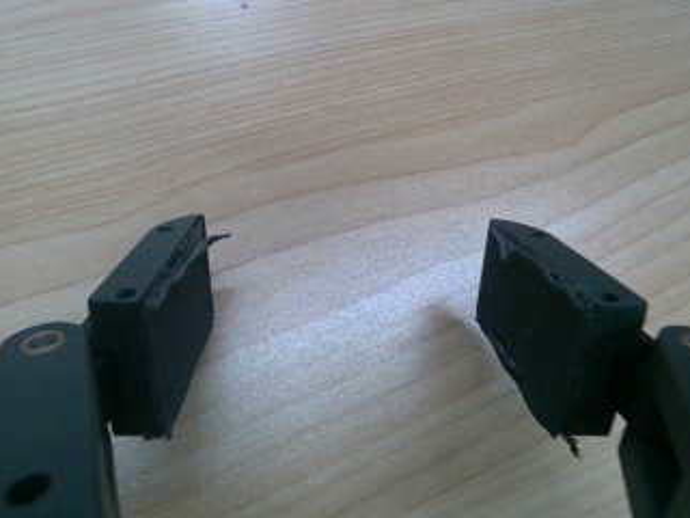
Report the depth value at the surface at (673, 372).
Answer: 6.1 cm
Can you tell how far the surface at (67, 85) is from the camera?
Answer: 12.8 cm
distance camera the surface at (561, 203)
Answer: 13.3 cm
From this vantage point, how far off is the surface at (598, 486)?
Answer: 9.9 cm
